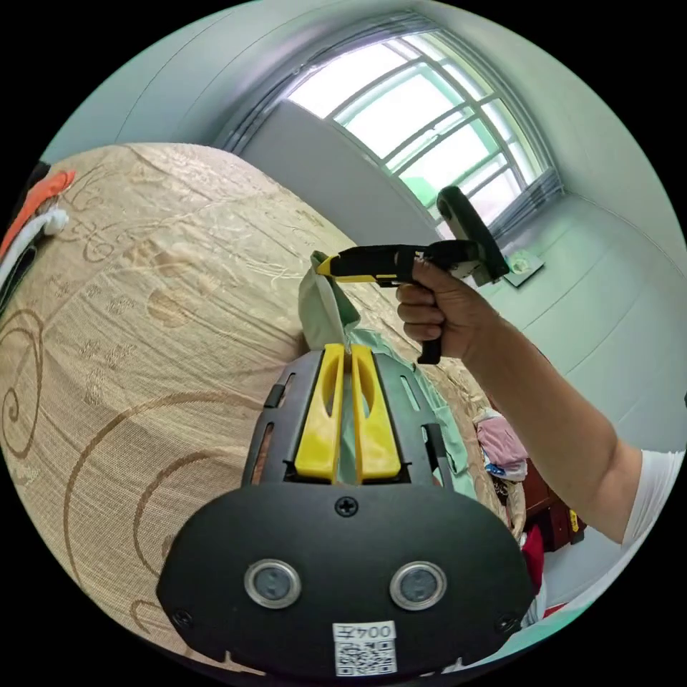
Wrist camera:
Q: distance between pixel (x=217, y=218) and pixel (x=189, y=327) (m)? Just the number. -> 0.33
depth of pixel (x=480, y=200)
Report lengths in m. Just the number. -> 1.68
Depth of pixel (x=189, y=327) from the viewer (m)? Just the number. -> 0.20
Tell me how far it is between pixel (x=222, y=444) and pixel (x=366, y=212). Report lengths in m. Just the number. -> 2.16
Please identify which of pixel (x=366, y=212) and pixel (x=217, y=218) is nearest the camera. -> pixel (x=217, y=218)
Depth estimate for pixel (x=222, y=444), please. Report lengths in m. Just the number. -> 0.17
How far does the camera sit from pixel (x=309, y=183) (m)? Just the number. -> 1.48
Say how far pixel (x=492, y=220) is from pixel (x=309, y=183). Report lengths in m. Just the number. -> 2.10
